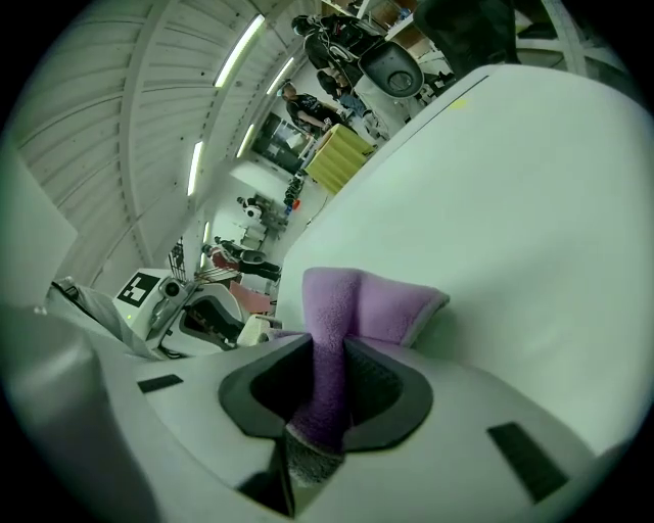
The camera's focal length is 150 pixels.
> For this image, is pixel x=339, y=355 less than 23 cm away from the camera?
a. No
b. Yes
b
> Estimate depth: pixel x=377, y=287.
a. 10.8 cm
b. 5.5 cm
a
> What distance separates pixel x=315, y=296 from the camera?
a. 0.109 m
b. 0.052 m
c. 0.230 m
a
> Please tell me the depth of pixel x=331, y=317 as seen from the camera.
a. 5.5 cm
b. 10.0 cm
b
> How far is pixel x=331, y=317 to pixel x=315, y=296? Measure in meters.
0.019 m
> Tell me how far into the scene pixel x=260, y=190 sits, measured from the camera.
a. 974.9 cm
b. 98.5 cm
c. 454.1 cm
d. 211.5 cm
c
